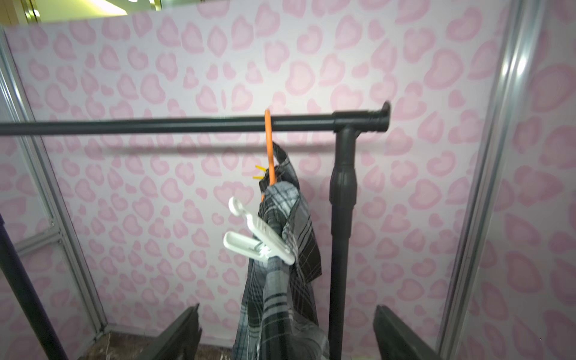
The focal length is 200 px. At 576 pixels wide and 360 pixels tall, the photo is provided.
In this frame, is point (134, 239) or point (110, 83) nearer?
point (110, 83)

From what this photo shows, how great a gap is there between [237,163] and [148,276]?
51.6cm

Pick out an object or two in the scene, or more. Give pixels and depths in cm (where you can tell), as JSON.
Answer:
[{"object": "white clothespin", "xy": [273, 245], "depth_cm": 15.0}, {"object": "orange hanger", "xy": [269, 149]}]

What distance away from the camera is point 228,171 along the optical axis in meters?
0.561

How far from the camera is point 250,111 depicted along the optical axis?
1.665 ft

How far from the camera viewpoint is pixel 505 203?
41.3cm

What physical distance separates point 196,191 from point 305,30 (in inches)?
18.85

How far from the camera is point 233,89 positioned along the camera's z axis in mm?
500

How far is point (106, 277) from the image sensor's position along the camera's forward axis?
728 millimetres

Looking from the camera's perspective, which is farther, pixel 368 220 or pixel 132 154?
pixel 132 154

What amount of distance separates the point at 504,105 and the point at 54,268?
127.5 cm

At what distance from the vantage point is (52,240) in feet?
2.095

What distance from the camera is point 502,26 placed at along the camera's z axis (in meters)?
0.383

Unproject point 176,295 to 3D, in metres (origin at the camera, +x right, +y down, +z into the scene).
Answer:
(-0.380, 0.372, 0.701)

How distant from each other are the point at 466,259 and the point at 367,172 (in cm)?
30.3

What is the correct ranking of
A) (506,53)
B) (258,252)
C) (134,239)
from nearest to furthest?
(258,252)
(506,53)
(134,239)

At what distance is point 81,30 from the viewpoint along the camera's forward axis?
50.8 cm

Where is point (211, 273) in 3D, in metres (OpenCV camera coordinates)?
(-0.244, 0.280, 0.656)
